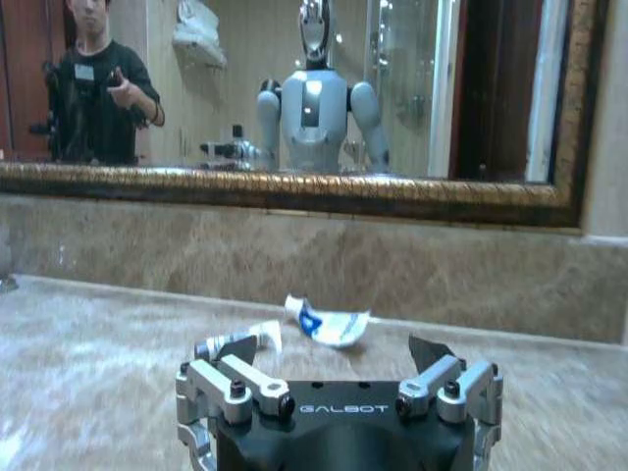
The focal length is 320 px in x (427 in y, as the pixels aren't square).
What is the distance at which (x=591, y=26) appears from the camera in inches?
17.44

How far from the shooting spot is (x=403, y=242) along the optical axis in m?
0.519

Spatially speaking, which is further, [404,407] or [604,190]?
[604,190]

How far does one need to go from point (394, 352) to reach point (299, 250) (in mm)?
203

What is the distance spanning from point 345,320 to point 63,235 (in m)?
0.584

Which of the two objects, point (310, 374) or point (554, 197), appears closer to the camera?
point (310, 374)

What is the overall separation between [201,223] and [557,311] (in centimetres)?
59.6

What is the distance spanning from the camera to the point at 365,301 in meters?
0.539

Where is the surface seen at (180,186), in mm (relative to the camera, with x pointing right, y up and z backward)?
(-244, 74, -570)

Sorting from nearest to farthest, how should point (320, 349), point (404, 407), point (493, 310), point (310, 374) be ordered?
point (404, 407) < point (310, 374) < point (320, 349) < point (493, 310)

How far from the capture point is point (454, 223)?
0.505m

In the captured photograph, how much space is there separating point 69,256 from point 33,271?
0.309 ft

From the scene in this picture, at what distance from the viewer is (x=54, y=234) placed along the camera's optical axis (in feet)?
2.101

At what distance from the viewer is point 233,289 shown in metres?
0.581

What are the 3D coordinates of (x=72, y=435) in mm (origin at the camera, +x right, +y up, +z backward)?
(-221, -131, -288)

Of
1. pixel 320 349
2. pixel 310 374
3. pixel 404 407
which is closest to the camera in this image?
pixel 404 407

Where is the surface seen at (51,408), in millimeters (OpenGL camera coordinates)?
(-264, -124, -317)

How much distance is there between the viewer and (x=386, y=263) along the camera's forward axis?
0.527 meters

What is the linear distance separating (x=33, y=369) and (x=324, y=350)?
350 mm

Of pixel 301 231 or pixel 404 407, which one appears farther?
pixel 301 231

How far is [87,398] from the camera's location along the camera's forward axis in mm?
333

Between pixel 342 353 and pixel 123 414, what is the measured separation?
10.16 inches

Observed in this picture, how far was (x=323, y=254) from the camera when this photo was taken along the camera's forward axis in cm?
54.5
